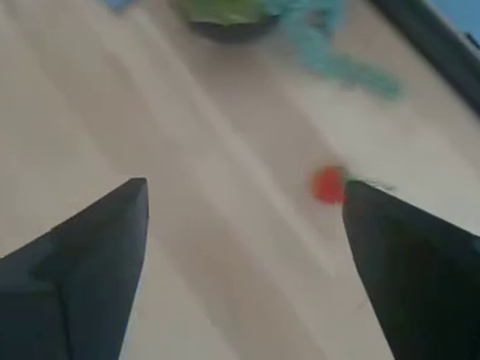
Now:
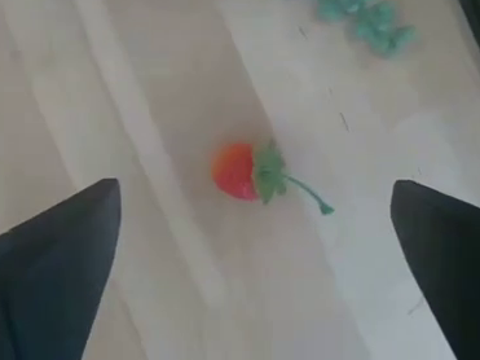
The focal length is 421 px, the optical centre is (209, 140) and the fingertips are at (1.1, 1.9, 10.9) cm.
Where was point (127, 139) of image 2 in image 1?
[253, 182]
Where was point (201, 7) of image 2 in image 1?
[275, 96]
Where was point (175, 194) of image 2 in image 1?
[290, 209]
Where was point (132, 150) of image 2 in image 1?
[258, 188]
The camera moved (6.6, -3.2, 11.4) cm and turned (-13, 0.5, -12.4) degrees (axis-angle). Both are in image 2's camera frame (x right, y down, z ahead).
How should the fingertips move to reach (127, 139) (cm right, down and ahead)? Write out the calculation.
Match in image 1: (253, 182)
Lens distortion: small
Corrected for the turn = (253, 182) rotated by (13, -0.5, 12.4) degrees = (250, 95)
Parallax in x = 250 - 127 = 123 px
Pixels from centre = 250 - 209 = 41 px
Depth = (focal length * move right - pixels from centre * move ahead) / parallax = (421 * 6.6 - 41 * 11.4) / 123 = (2778.6 - 467.4) / 123 = 2311.2 / 123 = 18.8 cm
Right of the camera = (x - centre x) * depth / focal length = (127 - 209) * 18.8 / 421 = -3.7 cm
Down from the camera = (y - centre y) * depth / focal length = (139 - 140) * 18.8 / 421 = 0.0 cm
Offset = (right, down, depth) - fingertips = (-3.7, 0.0, 18.8) - (1.1, 1.9, 10.9) = (-4.8, -1.9, 7.9) cm
If I closed now, would that point be between the fingertips? no
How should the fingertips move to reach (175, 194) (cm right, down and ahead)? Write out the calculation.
Match in image 1: (290, 209)
Lens distortion: small
Corrected for the turn = (290, 209) rotated by (13, -0.5, 12.4) degrees = (279, 129)
Parallax in x = 279 - 175 = 104 px
Pixels from centre = 279 - 209 = 70 px
Depth = (focal length * move right - pixels from centre * move ahead) / parallax = (421 * 6.6 - 70 * 11.4) / 104 = (2778.6 - 798) / 104 = 1980.6 / 104 = 19.0 cm
Right of the camera = (x - centre x) * depth / focal length = (175 - 209) * 19.0 / 421 = -1.5 cm
Down from the camera = (y - centre y) * depth / focal length = (194 - 140) * 19.0 / 421 = 2.4 cm
Offset = (right, down, depth) - fingertips = (-1.5, 2.4, 19.0) - (1.1, 1.9, 10.9) = (-2.6, 0.5, 8.1) cm
If I closed now, would that point be between the fingertips? no
